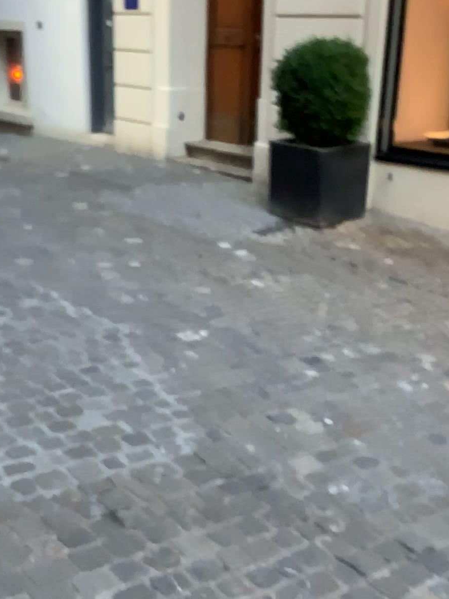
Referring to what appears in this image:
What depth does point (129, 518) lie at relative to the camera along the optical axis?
7.82ft

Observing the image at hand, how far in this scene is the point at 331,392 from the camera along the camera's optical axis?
3.49 meters

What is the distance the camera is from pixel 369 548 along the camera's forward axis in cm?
236

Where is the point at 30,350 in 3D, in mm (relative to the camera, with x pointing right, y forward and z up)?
(-833, 3559, -220)

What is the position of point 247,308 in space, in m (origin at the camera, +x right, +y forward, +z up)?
(0.13, 4.46, -0.05)

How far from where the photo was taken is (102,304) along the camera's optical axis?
426 centimetres

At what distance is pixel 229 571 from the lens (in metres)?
2.18

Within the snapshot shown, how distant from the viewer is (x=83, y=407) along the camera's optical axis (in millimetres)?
3064

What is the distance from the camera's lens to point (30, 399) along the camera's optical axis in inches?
121

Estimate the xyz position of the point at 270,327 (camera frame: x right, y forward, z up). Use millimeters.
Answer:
(237, 4203, -145)

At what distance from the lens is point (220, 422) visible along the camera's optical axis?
3089mm

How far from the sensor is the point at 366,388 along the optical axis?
358 cm
